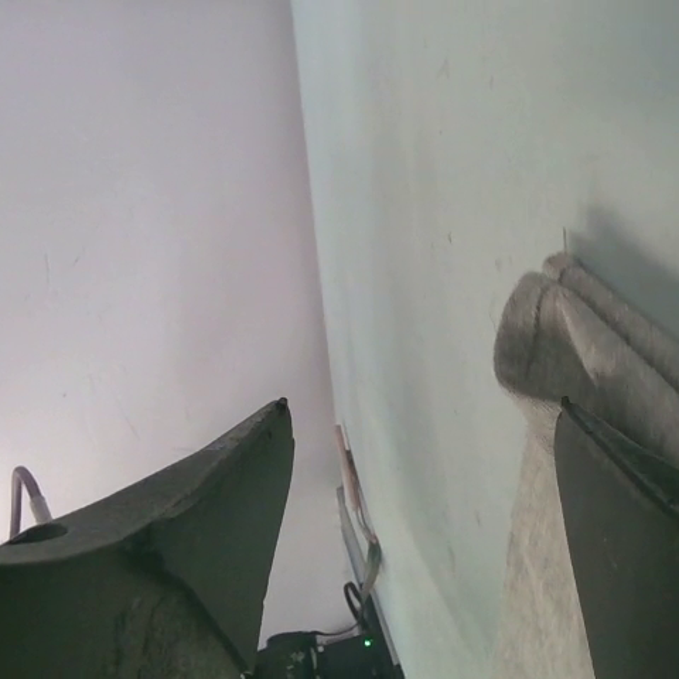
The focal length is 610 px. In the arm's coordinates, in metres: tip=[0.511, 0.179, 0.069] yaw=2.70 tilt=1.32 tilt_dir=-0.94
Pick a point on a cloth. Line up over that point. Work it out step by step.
Cloth: pixel (584, 350)
Spot straight below the gripper: (573, 387)
Offset right in the image ~ 0.007 m
Offset up in the image ~ 0.015 m
Image right, in the arm's axes = (cos(yaw), sin(yaw)) = (cos(2.70), sin(2.70)) = (-0.904, 0.427)
Image up, in the arm's axes = (-sin(yaw), cos(yaw)) = (-0.427, -0.904)
Move = offset right * image right + offset up * image up = 0.007 * (-0.904, 0.427) + 0.015 * (-0.427, -0.904) = (-0.013, -0.011) m
New position = tip + move = (0.511, 0.179) + (-0.013, -0.011) = (0.498, 0.168) m
Length of the move = sqrt((-0.013)**2 + (-0.011)**2) = 0.017 m
Lined up before moving (within 0.02 m)? 0.017 < 0.02, so yes
